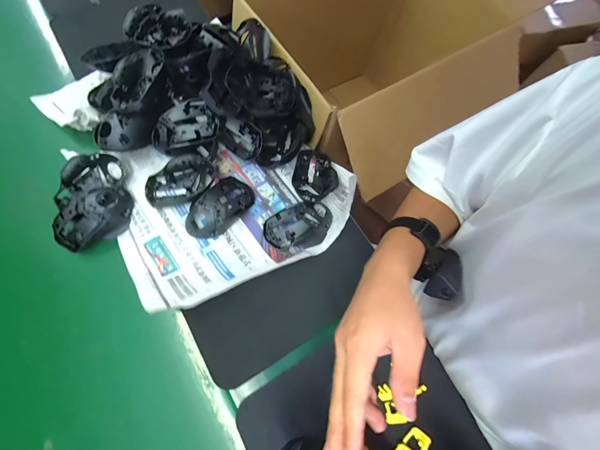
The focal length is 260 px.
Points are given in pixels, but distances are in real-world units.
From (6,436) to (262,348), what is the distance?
0.319 meters

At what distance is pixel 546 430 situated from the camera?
0.718 feet

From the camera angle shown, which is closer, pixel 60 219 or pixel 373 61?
pixel 60 219

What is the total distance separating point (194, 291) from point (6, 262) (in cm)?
32.1

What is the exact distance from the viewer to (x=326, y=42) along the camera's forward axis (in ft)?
4.045

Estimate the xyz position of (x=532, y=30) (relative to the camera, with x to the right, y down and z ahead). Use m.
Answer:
(1.220, -1.021, 1.378)

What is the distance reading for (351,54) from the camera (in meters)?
1.232

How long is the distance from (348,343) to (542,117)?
9.52 inches

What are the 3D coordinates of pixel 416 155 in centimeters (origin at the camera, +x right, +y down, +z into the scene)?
(15.8, -9.5, 35.6)

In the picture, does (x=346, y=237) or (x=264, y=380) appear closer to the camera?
(x=264, y=380)

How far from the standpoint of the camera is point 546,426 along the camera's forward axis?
218 millimetres

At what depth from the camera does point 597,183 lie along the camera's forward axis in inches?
6.71

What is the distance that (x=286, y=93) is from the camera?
43.0 centimetres

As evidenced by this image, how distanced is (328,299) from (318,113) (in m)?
0.321

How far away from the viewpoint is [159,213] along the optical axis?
41.5 centimetres

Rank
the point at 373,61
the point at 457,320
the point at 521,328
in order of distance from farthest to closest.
the point at 373,61 → the point at 457,320 → the point at 521,328

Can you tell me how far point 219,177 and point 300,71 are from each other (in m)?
0.237

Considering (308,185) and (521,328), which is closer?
(521,328)

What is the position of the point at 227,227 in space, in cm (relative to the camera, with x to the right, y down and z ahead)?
(-11.8, 0.5, 42.4)

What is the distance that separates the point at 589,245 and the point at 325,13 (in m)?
1.282

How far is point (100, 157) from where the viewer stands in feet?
1.330

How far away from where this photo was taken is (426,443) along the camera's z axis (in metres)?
0.343

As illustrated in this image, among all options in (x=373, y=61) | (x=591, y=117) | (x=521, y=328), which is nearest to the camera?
(x=591, y=117)
